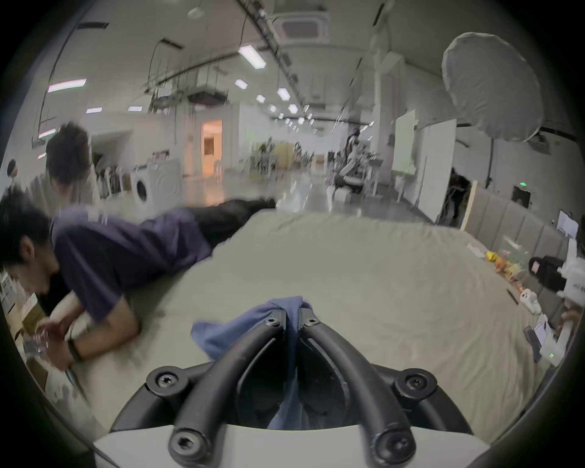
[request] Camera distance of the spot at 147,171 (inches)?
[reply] 61.6 inches
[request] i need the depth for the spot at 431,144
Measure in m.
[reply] 2.272 meters
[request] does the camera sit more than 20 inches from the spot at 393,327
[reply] No
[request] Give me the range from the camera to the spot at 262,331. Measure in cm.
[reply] 7.6 centimeters
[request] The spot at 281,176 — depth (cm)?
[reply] 556.2 centimeters
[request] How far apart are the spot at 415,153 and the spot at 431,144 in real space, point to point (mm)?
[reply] 728 millimeters
